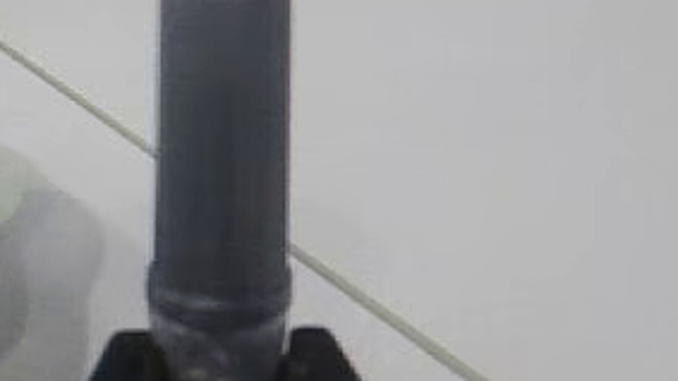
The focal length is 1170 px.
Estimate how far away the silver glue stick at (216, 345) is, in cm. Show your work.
Real span ≈ 1.2 cm
Endpoints: (156, 345), (285, 347)
Span in pixels = sqrt((285 - 156)^2 + (347 - 345)^2) = 129 px
Distance = focal length * real span / span in pixels = 1170 * 1.2 / 129 = 10.9 cm
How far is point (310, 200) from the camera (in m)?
0.438
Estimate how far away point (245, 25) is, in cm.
9.8
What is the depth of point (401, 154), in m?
0.451
